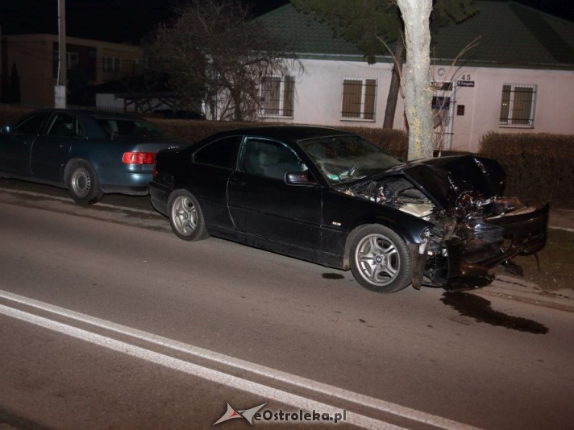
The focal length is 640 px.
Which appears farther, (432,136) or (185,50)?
(185,50)

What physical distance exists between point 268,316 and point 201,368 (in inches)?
55.6

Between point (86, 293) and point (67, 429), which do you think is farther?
point (86, 293)

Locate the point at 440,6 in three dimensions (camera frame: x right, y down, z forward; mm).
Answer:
(4410, -6009, 18540)

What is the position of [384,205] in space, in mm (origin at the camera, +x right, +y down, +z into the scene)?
(1064, -102, 7064)

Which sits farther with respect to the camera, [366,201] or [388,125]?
[388,125]

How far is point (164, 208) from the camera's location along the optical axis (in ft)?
31.3

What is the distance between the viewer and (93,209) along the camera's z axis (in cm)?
1158

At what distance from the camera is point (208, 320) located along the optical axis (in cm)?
612

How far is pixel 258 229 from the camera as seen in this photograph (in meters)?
8.07

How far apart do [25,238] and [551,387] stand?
728 centimetres

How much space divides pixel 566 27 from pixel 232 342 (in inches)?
899

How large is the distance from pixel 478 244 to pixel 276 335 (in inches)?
98.5

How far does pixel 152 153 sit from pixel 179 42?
9044 millimetres

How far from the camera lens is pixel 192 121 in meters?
16.1

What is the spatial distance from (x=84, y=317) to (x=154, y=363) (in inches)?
52.3

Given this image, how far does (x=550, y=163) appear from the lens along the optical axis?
1225cm

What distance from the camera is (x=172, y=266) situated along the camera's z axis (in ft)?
26.3

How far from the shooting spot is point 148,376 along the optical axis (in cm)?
481

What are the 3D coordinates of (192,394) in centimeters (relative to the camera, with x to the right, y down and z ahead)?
(-67, 128, 455)

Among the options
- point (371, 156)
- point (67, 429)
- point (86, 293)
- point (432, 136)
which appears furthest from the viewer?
point (432, 136)

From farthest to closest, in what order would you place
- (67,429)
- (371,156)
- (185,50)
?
(185,50)
(371,156)
(67,429)

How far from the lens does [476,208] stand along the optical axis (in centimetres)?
718
